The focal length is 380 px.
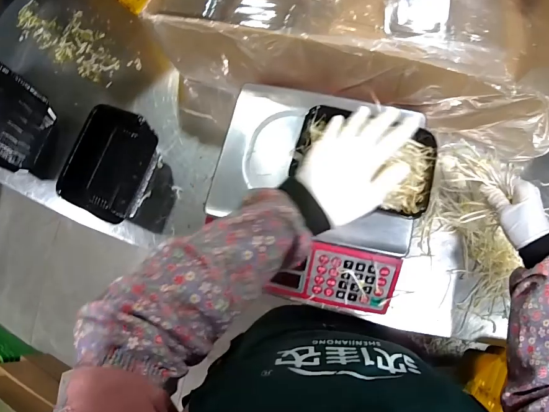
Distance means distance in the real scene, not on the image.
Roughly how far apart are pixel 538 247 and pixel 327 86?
39.3 cm

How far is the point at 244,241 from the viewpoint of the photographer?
0.352 metres

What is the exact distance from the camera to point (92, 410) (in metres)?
0.219

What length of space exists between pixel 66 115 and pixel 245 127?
0.462 m

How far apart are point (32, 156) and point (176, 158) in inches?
14.15

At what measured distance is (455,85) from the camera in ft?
1.517

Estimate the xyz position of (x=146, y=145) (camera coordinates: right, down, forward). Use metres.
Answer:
(-0.223, -0.102, 0.631)

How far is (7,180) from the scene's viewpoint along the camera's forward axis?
751 millimetres

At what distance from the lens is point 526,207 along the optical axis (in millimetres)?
382

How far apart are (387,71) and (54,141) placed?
2.298 feet

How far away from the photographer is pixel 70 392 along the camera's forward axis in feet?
0.792

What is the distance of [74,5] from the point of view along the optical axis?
0.894 metres

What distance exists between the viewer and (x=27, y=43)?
852mm

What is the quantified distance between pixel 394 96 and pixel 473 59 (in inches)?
9.77

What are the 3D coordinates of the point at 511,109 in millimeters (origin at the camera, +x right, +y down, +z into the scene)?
(347, -130, 467)

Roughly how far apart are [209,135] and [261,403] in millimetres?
518

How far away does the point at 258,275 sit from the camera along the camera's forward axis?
14.30 inches

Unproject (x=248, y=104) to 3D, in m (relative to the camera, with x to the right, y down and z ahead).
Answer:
(-0.041, -0.159, 0.587)
